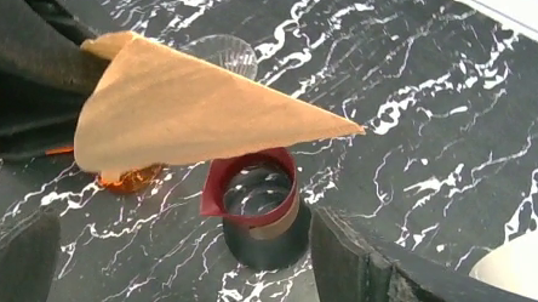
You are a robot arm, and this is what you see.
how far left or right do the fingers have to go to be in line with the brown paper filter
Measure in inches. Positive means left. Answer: +0.2
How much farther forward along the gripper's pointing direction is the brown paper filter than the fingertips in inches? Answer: 1.1
